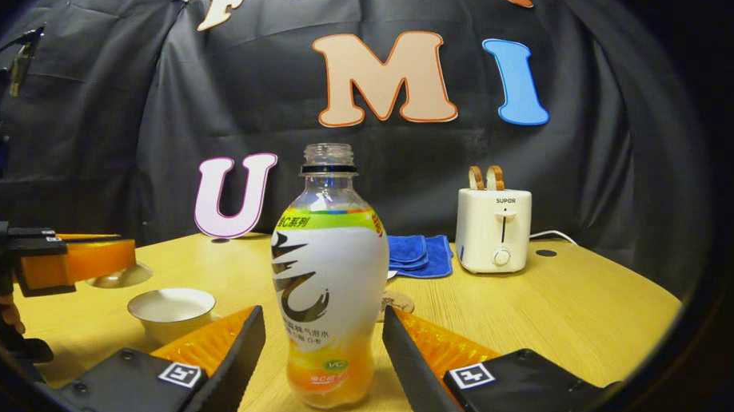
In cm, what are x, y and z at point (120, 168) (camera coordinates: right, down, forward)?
(-92.8, -15.9, 62.9)

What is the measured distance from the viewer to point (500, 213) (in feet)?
1.434

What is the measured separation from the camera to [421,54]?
663 mm

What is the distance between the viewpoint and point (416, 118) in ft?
2.304

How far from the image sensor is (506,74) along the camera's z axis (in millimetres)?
617

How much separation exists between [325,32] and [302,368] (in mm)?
966

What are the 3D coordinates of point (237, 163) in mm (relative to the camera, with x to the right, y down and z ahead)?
(-417, -158, 743)

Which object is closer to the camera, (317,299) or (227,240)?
(317,299)

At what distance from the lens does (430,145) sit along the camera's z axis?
0.712 m

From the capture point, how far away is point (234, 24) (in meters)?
0.649

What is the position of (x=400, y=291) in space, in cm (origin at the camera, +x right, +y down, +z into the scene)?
(6.4, 16.9, 42.9)

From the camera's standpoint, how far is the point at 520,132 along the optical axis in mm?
647

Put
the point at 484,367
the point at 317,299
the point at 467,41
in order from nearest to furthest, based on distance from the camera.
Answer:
1. the point at 484,367
2. the point at 317,299
3. the point at 467,41

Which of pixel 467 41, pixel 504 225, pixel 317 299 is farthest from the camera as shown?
pixel 467 41

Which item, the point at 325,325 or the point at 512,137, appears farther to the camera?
the point at 512,137

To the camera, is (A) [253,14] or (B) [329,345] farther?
(A) [253,14]

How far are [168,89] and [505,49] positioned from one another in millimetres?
1181

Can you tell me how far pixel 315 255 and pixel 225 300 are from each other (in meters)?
0.328

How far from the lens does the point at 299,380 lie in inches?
5.42

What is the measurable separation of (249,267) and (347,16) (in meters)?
0.953

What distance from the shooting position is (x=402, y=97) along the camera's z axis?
27.60 inches

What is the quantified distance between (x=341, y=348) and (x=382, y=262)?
6.5cm

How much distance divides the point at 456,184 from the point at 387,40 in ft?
1.851
